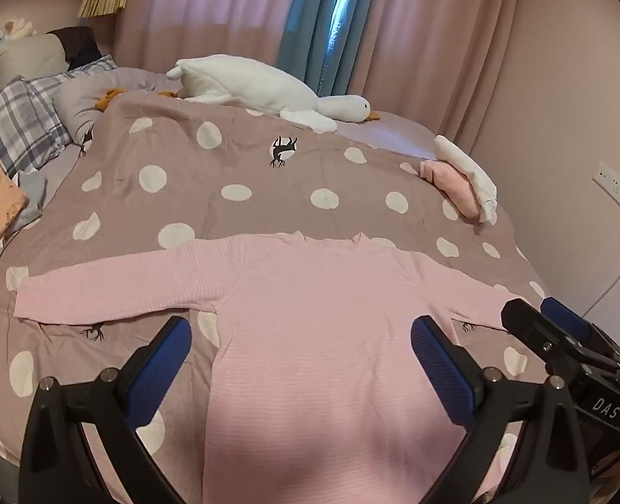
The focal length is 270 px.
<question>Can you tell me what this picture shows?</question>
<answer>A pink long-sleeved top is laid out on a bed with a polka-dot cover, with a white goose plush near the curtains and dark gripper fingers in the foreground.</answer>
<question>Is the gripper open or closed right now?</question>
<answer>It's open.</answer>
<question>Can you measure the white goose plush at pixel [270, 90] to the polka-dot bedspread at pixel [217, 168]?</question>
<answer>Approximately 31.9 centimetres.</answer>
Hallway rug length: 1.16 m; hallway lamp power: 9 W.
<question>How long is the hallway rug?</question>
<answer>The hallway rug is 1.16 m long.</answer>
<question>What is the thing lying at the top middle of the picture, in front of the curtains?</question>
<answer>It's a white plush goose.</answer>
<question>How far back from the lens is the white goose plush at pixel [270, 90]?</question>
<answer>I'd say 67.8 centimetres.</answer>
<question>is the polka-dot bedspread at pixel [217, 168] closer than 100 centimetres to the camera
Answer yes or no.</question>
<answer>Yes</answer>
